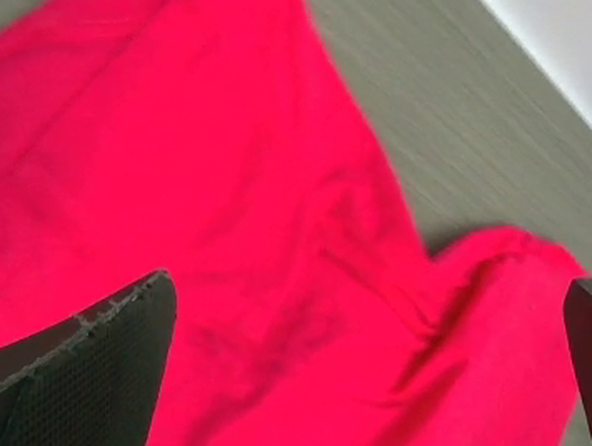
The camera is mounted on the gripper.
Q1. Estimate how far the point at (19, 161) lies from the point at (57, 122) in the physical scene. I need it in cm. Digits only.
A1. 3.2

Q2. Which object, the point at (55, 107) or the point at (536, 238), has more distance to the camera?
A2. point at (536, 238)

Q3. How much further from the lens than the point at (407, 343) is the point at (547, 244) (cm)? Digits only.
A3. 8.9

